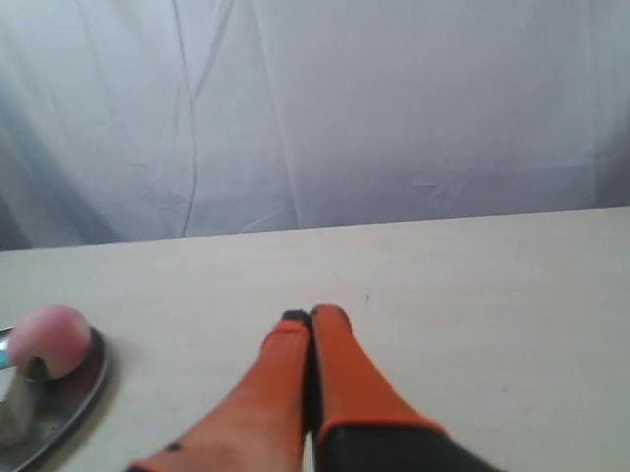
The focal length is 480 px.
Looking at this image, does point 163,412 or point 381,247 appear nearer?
point 163,412

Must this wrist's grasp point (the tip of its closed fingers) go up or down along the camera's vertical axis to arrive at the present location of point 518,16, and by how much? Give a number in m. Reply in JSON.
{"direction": "up", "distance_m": 0.299}

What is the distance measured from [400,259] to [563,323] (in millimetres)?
200

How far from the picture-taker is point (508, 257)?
0.569 meters

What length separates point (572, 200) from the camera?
2.447 ft

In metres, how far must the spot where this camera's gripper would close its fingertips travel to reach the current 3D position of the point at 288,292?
0.466

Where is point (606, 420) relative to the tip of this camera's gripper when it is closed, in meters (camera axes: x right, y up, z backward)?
(0.215, -0.118, -0.238)

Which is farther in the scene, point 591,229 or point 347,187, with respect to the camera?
point 347,187

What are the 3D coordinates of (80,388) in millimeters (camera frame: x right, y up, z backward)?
(-231, -172, -484)

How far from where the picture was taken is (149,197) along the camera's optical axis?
3.063 ft

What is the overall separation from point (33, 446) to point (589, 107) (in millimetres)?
768

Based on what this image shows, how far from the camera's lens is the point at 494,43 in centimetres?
67.8

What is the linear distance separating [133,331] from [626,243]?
22.57 inches

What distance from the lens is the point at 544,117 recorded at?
2.315ft

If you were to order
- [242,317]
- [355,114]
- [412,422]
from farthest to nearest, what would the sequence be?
[355,114]
[242,317]
[412,422]

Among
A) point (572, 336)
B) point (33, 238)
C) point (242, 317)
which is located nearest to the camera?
point (572, 336)

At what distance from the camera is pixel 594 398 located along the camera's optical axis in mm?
376

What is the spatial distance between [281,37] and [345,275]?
1.273 feet

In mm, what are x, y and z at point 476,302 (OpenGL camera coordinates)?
(169, -90, -506)

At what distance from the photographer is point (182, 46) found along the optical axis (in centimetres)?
78.8

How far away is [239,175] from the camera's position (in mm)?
870

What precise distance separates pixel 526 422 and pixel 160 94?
28.58 inches

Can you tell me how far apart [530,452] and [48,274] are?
68.7 centimetres

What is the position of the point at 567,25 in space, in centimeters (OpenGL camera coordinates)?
(33.5, 25.2, -64.7)

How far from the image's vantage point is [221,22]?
75.6 cm

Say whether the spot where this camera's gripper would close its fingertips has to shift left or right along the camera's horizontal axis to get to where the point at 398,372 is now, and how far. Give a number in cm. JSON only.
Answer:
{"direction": "right", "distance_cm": 7.6}

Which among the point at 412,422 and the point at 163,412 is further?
the point at 163,412
